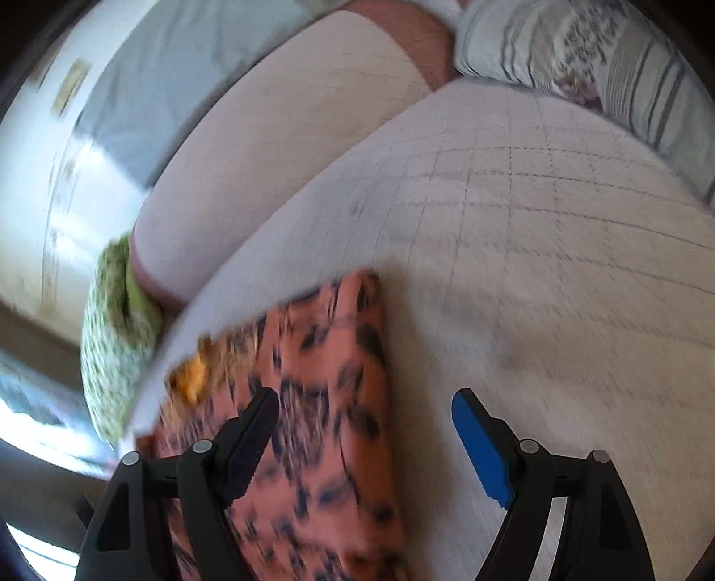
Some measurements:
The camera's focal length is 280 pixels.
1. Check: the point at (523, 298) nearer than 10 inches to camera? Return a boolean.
true
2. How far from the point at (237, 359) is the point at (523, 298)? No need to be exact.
about 9 inches
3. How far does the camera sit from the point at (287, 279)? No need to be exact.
about 10 inches
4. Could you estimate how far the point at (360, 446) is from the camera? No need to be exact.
about 5 inches
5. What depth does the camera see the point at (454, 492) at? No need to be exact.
about 4 inches
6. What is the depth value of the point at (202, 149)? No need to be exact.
about 12 inches
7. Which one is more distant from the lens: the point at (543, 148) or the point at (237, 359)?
the point at (237, 359)
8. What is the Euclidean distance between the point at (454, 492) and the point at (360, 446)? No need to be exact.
about 2 inches
